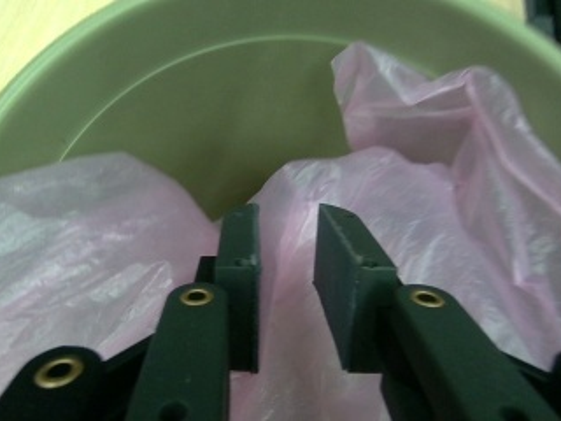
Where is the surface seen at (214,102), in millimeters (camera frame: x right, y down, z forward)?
(-32, -52, 182)

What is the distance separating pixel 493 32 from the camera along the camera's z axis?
143 mm

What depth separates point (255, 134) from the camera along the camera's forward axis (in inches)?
7.97

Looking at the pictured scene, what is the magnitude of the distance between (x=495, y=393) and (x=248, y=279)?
0.043 m

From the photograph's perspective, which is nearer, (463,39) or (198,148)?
(463,39)

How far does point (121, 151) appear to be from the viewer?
167 mm

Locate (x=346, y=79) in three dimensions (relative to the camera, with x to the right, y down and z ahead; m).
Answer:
(0.028, -0.056, 0.165)

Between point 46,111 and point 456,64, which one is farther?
point 456,64

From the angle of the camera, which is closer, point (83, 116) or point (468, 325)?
point (468, 325)

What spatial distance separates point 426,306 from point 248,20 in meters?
0.137

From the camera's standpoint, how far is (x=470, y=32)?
0.470 ft

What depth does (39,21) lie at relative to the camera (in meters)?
0.380

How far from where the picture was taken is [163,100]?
0.168 metres

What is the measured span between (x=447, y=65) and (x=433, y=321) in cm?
12.3

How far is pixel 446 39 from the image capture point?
0.146 metres

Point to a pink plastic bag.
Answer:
(56,255)

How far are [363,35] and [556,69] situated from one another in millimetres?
70

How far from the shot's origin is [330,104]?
0.193 m
